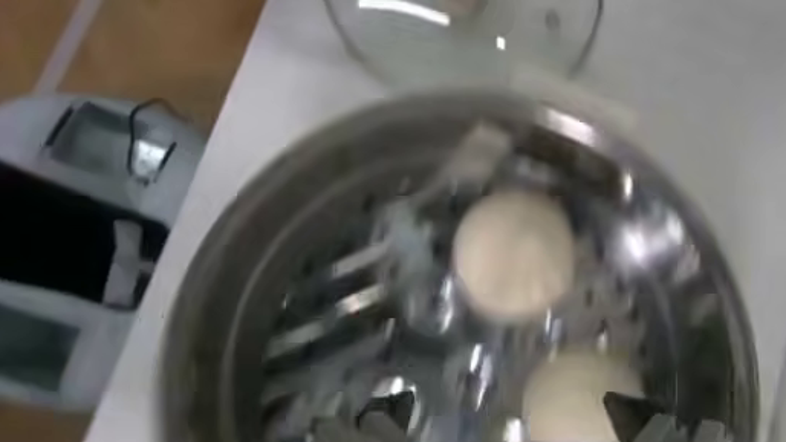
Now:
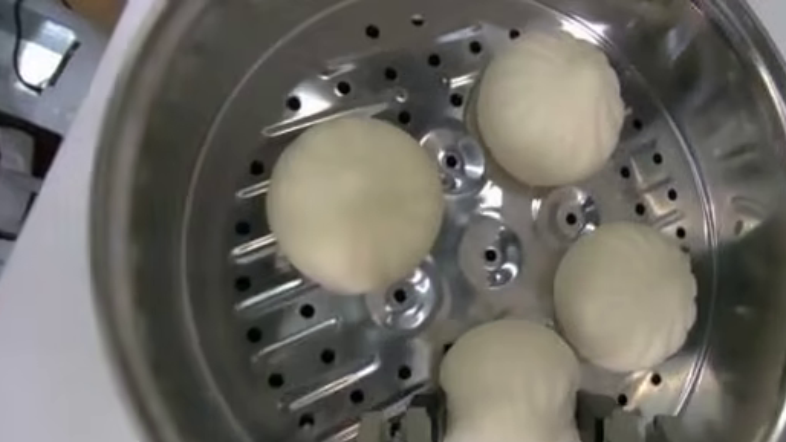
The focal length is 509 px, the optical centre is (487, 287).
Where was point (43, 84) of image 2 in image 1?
[149, 177]
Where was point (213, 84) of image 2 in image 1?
[245, 277]
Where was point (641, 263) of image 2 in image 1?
[592, 388]
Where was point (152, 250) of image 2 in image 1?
[200, 411]
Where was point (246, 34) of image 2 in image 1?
[269, 236]
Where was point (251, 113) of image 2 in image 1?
[277, 283]
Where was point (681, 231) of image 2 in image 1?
[643, 345]
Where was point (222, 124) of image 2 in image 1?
[254, 299]
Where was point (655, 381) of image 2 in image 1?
out of view
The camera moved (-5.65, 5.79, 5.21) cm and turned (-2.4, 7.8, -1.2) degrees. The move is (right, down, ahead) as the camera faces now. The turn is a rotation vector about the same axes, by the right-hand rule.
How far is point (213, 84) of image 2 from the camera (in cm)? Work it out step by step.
Same point in image 1: (245, 277)
Lens distortion: small
Without the rotation = (245, 277) rotated by (2.4, -7.8, 1.2) degrees = (153, 248)
Shift in y = 248 − 84 = 164 px
Pixels from centre = 248 − 287 = -39 px
Depth = (focal length × move down − pixels from centre × move ahead) ÷ shift = (509 × 5.79 − (-39) × 5.21) ÷ 164 = (2947.11 − (-203.19)) ÷ 164 = 3150.3 ÷ 164 = 19.2 cm
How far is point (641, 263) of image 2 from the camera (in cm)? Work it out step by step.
Same point in image 1: (592, 388)
Lens distortion: small
Without the rotation = (592, 388) rotated by (2.4, -7.8, 1.2) degrees = (519, 366)
Shift in x = 519 − 641 = -122 px
Pixels from centre = 519 − 487 = 32 px
Depth = (focal length × move right − pixels from centre × move ahead) ÷ shift = (509 × (-5.65) − 32 × 5.21) ÷ (-122) = (-2875.85 − 166.72) ÷ (-122) = -3042.57 ÷ (-122) = 24.9 cm
